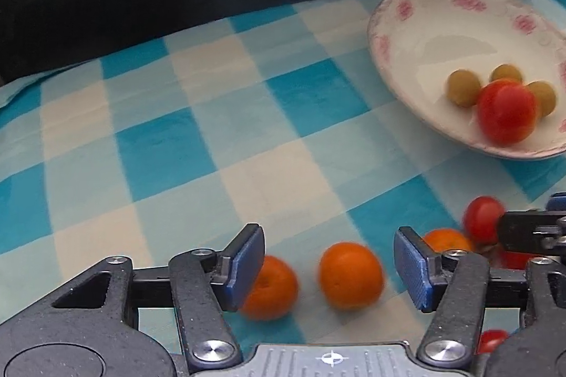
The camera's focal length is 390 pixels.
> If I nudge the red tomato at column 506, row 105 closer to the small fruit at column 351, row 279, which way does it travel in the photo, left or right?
left
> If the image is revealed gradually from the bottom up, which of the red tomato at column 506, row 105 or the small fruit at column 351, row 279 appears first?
the small fruit
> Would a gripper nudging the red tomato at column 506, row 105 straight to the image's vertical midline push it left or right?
left
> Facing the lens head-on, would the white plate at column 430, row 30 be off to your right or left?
left
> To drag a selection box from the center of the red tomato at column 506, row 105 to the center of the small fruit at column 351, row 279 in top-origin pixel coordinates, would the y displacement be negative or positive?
positive
